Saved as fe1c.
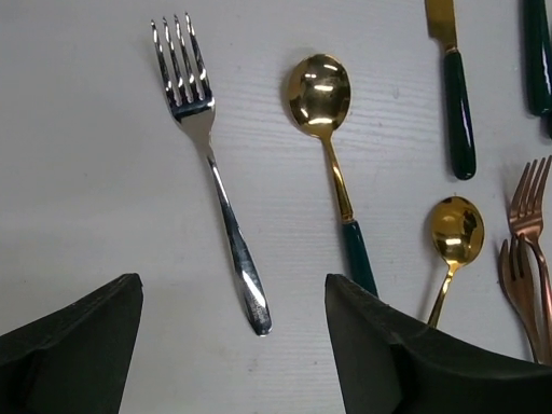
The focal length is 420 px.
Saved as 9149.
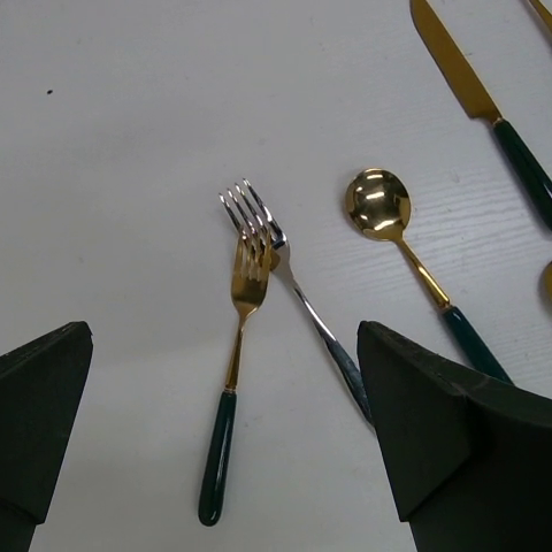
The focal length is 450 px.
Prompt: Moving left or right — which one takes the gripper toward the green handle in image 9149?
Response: right

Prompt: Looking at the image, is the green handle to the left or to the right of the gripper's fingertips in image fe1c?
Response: right

